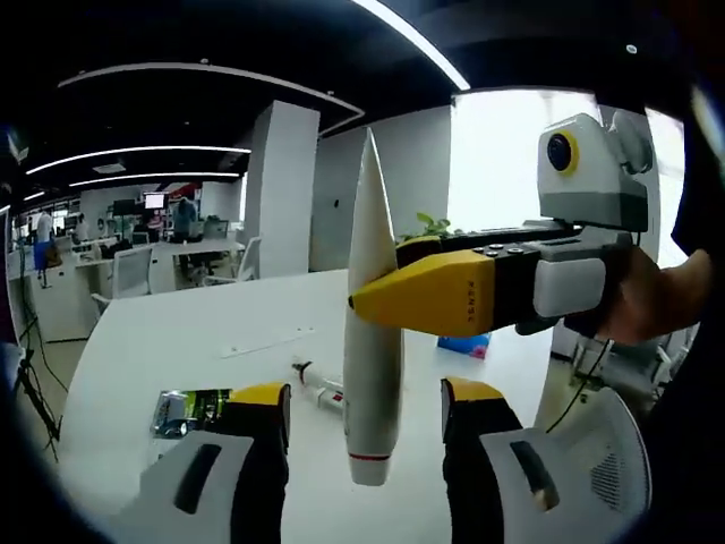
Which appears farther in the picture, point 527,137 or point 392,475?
point 527,137

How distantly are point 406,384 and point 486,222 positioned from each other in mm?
2267

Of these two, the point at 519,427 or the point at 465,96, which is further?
the point at 465,96

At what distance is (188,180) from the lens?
14.816 feet

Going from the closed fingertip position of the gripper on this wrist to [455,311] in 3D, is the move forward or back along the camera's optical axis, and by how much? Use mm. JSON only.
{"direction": "back", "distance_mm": 55}

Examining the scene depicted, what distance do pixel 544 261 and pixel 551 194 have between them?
8.5 centimetres

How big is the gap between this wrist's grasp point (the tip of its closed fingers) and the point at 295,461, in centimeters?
25.8

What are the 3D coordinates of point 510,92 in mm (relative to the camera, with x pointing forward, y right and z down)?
(1715, 1571, -1973)

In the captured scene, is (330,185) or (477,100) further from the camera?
(330,185)

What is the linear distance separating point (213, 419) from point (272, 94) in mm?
3547

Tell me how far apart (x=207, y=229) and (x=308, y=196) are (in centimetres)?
169.5

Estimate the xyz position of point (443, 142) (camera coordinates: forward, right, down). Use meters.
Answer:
(2.420, 0.893, -1.522)

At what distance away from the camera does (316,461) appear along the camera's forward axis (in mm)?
248

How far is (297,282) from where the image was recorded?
1.11m

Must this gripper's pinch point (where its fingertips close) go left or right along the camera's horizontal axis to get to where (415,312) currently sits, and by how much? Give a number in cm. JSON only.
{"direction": "right", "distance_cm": 1.8}

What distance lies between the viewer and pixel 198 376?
1.203 ft

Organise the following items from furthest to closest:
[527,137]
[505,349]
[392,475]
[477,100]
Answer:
[477,100], [527,137], [505,349], [392,475]

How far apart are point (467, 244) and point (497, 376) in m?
0.48

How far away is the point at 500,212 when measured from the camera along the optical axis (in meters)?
2.12

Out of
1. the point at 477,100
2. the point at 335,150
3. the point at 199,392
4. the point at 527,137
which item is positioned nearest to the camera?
the point at 199,392

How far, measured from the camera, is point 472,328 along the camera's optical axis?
0.07m

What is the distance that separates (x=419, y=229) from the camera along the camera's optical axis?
2.78m

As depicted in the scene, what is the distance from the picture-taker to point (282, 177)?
269.4 centimetres

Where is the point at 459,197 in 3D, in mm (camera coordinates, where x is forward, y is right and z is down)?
(2415, 1011, -817)

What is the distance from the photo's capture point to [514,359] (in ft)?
1.70

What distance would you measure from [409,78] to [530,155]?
66.56 inches

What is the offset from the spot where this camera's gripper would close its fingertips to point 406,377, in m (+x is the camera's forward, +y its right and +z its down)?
(0.341, 0.084, 0.172)
